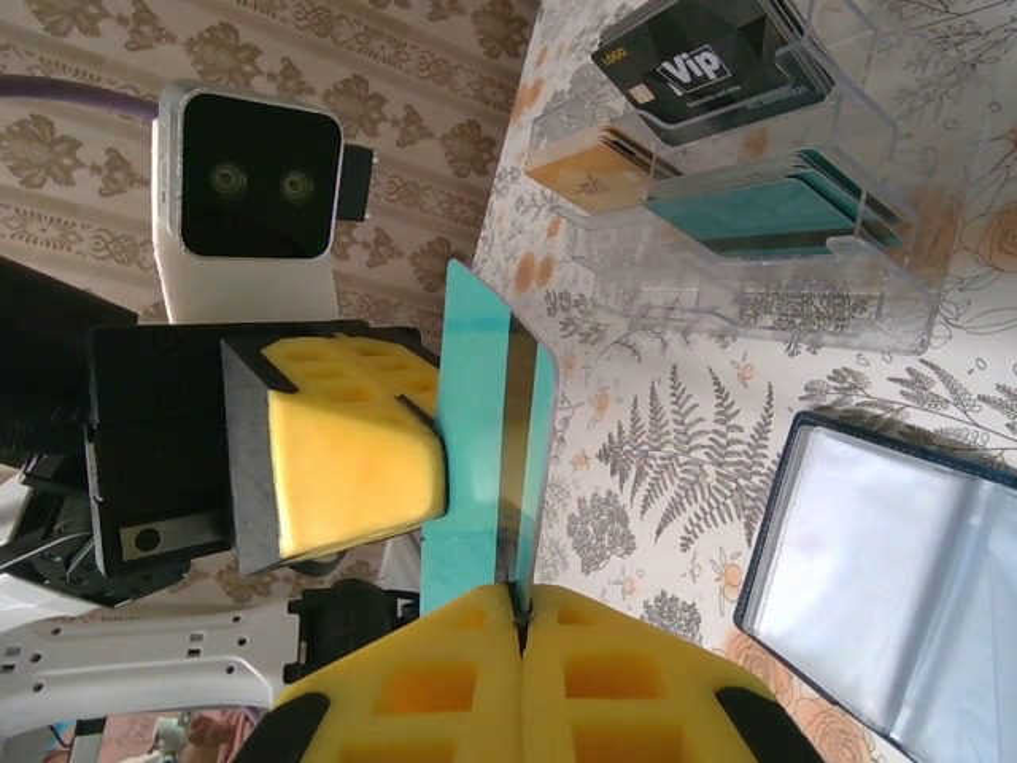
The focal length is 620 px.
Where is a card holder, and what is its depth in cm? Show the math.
Pixel: (881, 588)
Edge pixels: (864, 723), (943, 456)
Apparent size = sqrt((943 - 864)^2 + (723 - 456)^2) = 278 px
Physical size ≈ 10.0 cm
Distance = focal length * physical size / apparent size = 620 * 10.0 / 278 = 22.3 cm
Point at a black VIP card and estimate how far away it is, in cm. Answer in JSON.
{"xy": [690, 59], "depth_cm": 22.9}
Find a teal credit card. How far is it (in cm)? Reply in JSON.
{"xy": [499, 374], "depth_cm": 9.4}
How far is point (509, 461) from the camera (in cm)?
9.3
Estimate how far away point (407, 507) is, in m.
0.119
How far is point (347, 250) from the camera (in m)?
0.708
